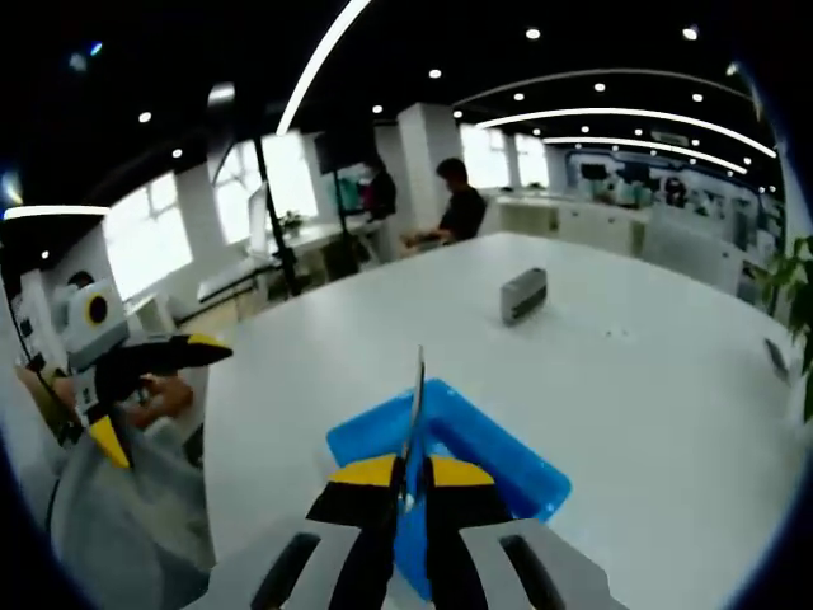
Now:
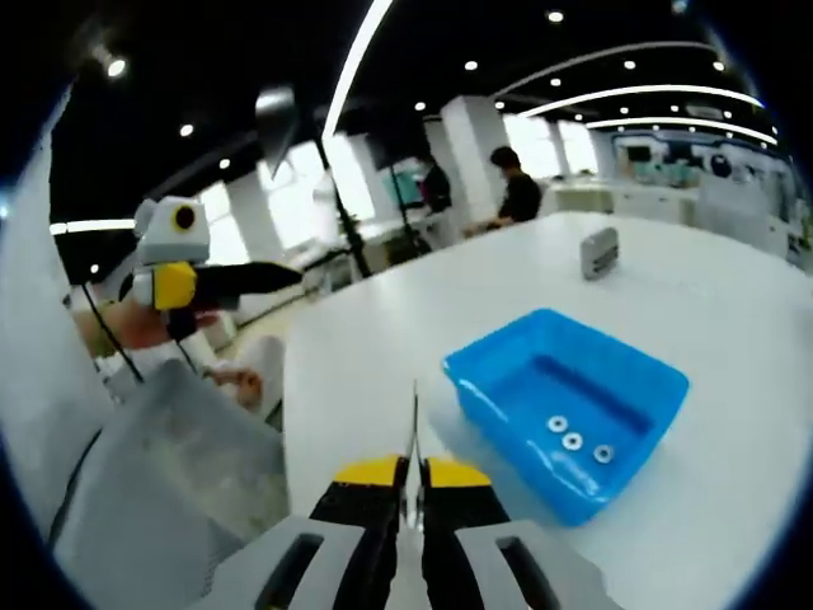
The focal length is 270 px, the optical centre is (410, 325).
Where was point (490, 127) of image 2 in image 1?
[445, 136]
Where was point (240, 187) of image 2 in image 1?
[189, 178]
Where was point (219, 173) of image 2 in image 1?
[170, 162]
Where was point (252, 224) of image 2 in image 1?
[197, 214]
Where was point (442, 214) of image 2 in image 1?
[383, 221]
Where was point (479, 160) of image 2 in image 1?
[429, 168]
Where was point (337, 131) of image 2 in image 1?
[290, 128]
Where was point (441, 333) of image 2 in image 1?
[347, 380]
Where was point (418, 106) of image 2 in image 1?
[376, 108]
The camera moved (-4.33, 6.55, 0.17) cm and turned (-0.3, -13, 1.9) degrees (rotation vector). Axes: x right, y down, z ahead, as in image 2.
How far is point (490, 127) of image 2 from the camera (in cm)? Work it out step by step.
Match in image 1: (445, 136)
Lens distortion: too large to triangulate
Estimated depth ≈ 310.5 cm
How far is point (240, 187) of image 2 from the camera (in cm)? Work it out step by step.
Match in image 1: (189, 178)
Lens distortion: too large to triangulate
Estimated depth ≈ 312.7 cm
